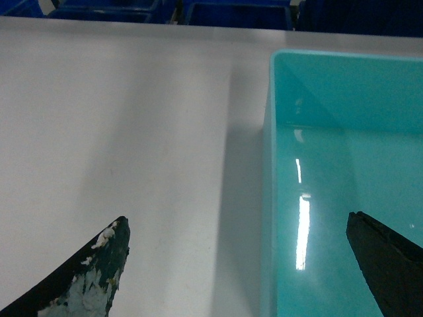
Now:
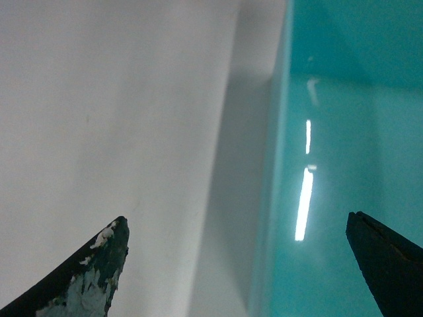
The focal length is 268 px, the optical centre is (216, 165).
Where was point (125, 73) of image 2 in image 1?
[140, 132]
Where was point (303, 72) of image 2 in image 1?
[287, 123]
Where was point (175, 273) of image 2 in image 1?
[195, 301]
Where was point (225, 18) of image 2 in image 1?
[219, 82]
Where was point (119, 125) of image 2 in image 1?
[138, 176]
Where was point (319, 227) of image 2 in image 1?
[313, 252]
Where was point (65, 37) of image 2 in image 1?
[88, 105]
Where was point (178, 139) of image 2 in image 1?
[189, 185]
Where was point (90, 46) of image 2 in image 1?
[109, 111]
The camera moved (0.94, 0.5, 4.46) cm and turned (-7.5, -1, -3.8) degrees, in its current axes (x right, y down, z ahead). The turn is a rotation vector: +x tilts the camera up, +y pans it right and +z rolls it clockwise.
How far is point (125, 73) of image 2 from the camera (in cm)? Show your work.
Match in image 1: (140, 132)
Lens distortion: small
Without the rotation = (140, 132) rotated by (7.5, 1, 3.8) degrees = (147, 91)
Shift in x = 147 - 125 = 22 px
Pixels from centre = 147 - 216 = -69 px
Depth = (focal length * move right - pixels from centre * move ahead) / shift = (268 * 0.94 - (-69) * 4.46) / 22 = (251.92 - (-307.74)) / 22 = 559.66 / 22 = 25.4 cm
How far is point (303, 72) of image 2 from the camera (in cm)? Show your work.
Match in image 1: (287, 123)
Lens distortion: small
Without the rotation = (287, 123) rotated by (7.5, 1, 3.8) degrees = (298, 91)
Shift in y = 91 - 72 = 19 px
Pixels from centre = 91 - 165 = -74 px
Depth = (focal length * move down - pixels from centre * move ahead) / shift = (268 * 0.5 - (-74) * 4.46) / 19 = (134 - (-330.04)) / 19 = 464.04 / 19 = 24.4 cm
